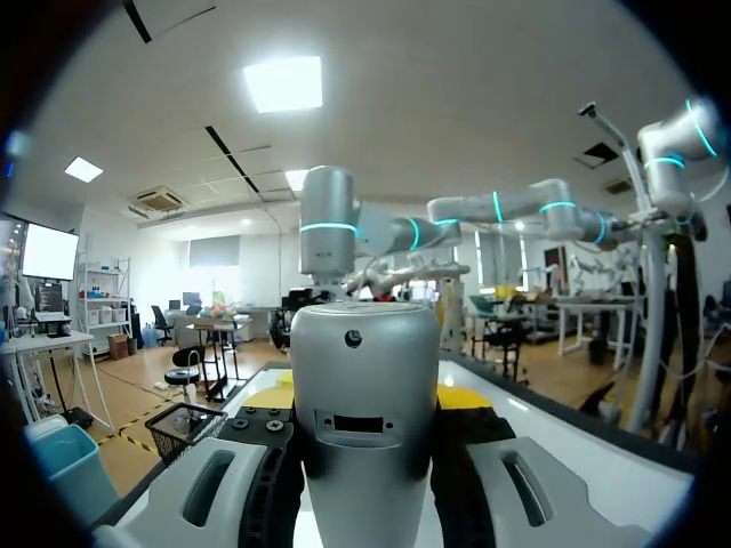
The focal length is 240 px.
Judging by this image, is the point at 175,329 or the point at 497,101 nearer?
the point at 497,101

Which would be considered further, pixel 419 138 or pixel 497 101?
pixel 419 138

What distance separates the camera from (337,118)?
1914mm

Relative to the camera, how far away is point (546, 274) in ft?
14.449

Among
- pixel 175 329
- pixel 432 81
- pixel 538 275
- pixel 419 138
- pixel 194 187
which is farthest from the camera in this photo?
pixel 538 275

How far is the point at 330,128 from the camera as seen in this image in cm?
207.1

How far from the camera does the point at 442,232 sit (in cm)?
78.0

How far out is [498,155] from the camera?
8.113 ft

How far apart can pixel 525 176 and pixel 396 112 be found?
2.341m

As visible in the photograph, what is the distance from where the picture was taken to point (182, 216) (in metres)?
3.430

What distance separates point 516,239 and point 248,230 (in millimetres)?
5757

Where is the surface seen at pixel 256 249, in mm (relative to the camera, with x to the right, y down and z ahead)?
(-2418, -696, 4665)

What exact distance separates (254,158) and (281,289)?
2.866 meters

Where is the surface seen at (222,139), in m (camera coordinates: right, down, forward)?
(-1.573, -1.507, 1.864)

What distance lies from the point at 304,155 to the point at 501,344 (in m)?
3.079

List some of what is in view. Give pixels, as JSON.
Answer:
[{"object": "probe", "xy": [367, 388]}]

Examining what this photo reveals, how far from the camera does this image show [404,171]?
3113 millimetres

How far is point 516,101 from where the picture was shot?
1435 millimetres
